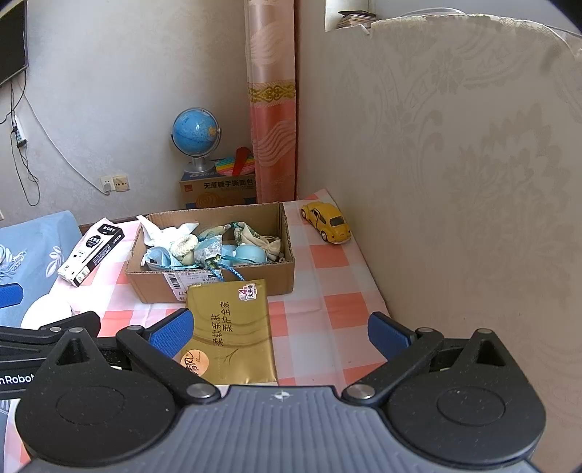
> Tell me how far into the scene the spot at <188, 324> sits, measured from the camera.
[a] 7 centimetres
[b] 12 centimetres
b
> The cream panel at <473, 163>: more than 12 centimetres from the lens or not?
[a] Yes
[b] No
a
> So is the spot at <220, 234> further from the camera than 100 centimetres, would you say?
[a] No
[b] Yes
a
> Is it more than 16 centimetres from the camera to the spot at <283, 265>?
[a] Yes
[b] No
a
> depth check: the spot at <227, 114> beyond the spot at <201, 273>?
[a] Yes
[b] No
a
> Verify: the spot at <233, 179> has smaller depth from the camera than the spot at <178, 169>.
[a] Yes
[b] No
a
